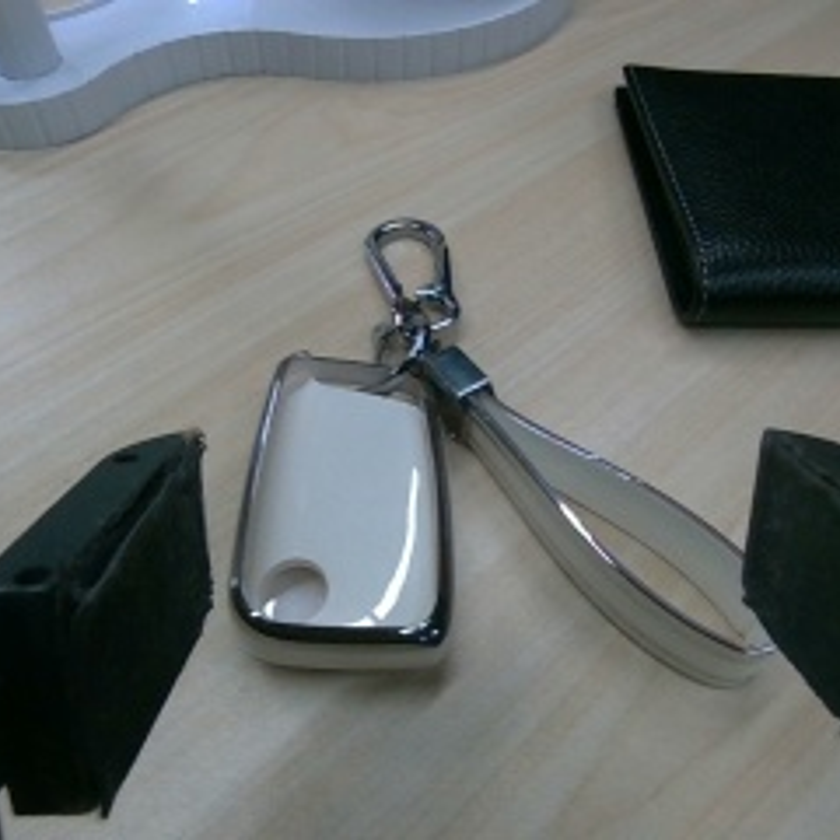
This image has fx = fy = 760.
Does the white key fob at [341, 575] measure less than 18 mm from side to side? True or false?

False.

Which is the closer of the two, the wallet at [834, 222] or the white key fob at [341, 575]?

The white key fob.

What's the range from the camera to the white stand at [47, 75]?

240 mm.

Measure how far the wallet at [834, 222] and the white stand at [47, 75] are from each other.

238 mm.

